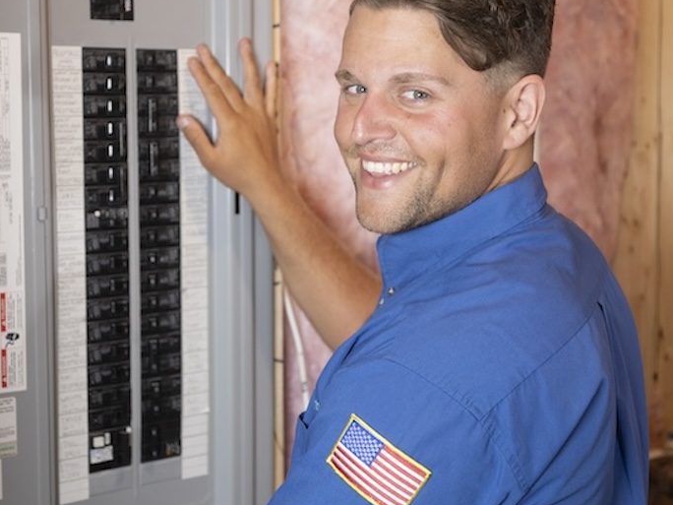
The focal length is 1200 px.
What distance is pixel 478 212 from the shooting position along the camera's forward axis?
135 cm

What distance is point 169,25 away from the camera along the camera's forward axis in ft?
5.36

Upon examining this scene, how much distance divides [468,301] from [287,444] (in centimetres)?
71

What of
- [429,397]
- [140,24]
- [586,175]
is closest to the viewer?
[429,397]

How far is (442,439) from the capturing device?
1.11 metres

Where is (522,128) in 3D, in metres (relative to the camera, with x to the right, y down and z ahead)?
(0.21, -0.14, 1.38)

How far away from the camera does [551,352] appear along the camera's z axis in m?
1.19

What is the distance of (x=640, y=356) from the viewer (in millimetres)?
1524

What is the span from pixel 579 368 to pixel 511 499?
15 centimetres

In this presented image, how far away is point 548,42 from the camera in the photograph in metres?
1.41

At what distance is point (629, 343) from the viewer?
149cm

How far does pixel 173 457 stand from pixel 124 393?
0.13 metres

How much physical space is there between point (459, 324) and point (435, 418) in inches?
4.2

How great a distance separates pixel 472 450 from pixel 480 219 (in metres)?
0.33

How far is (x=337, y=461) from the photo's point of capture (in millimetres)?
1140

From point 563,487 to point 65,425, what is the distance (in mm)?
732

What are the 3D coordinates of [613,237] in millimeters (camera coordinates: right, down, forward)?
(512, -27, 2221)

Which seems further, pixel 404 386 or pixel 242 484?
pixel 242 484

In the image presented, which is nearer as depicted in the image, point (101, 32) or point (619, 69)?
point (101, 32)

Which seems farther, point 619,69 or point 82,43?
point 619,69

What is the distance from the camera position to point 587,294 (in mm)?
1305

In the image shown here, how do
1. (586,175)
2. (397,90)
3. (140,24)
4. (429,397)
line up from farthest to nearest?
(586,175), (140,24), (397,90), (429,397)

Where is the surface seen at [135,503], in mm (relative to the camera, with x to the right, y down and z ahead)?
(-284, 354, 1703)
